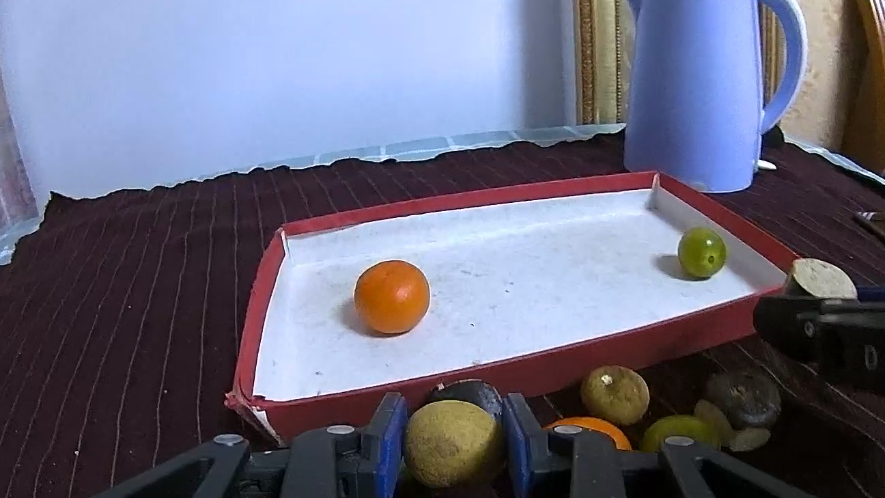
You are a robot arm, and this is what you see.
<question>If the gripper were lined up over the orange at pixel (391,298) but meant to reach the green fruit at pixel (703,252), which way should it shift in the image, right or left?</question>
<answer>Right.</answer>
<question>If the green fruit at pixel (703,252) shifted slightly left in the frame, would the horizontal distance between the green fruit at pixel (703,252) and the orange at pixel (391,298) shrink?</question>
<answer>Yes.</answer>
